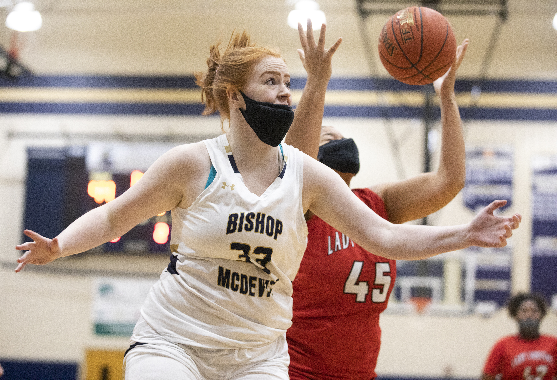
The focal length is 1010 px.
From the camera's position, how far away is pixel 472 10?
45.2 feet

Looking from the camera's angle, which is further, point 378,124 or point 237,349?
point 378,124

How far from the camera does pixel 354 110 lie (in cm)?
1568

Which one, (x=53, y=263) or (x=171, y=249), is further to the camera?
(x=53, y=263)

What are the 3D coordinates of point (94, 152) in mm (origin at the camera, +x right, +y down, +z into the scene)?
(-2741, -558, 15000)

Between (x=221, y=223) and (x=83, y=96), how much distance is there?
534 inches

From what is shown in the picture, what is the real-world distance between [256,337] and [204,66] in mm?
13304

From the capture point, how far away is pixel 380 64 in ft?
51.8

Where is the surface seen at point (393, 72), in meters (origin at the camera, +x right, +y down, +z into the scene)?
(0.66, -0.67, 5.76)

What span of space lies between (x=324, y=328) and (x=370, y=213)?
123cm

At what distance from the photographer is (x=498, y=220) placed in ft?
10.2

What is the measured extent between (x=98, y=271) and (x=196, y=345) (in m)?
12.2

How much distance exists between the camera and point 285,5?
1534cm

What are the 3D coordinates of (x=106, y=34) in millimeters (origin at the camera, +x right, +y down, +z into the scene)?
(-2813, -2554, 16516)

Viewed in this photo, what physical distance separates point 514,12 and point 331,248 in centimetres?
1069

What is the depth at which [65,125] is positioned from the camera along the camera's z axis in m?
16.4

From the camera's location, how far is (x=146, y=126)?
16125mm

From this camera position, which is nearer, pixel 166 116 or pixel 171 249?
pixel 171 249

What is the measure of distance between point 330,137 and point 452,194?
822mm

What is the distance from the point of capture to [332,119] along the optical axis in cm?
1574

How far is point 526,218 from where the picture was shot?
14.6 meters
